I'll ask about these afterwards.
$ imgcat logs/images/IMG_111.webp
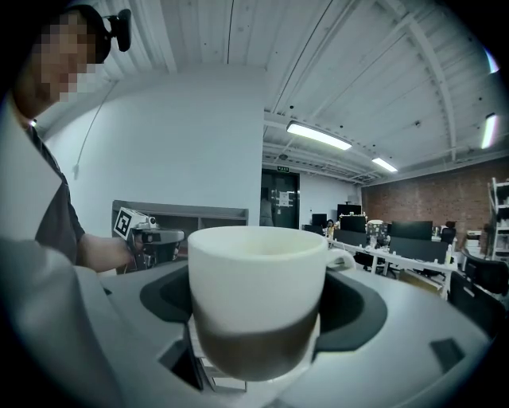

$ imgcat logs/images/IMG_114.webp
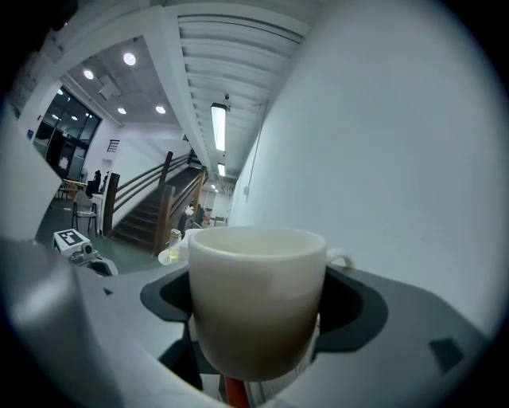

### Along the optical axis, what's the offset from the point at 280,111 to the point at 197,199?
Approx. 3.18 m

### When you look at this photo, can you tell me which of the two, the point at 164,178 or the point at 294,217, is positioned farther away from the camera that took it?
The point at 164,178

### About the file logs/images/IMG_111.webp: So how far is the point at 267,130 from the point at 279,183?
Approx. 1.91 m

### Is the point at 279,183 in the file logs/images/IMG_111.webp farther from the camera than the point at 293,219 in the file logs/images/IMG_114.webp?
Yes

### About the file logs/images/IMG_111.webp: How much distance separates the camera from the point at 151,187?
Approx. 0.68 m

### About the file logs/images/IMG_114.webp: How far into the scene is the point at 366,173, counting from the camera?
Approx. 0.15 m

